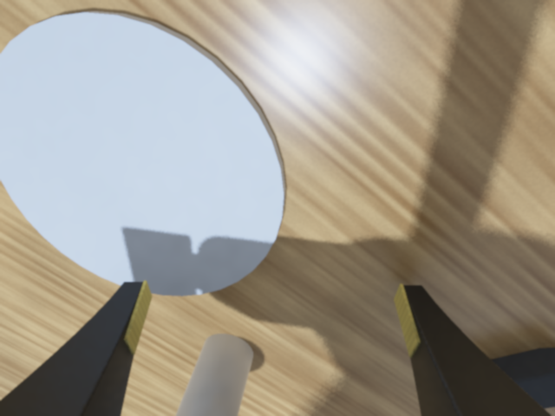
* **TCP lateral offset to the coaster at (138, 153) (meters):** left 0.04
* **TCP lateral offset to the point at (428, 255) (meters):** right 0.05
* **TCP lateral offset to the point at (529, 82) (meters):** right 0.06
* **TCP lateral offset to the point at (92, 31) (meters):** left 0.05
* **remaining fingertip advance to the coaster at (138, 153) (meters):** 0.02
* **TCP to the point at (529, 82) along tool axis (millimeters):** 13
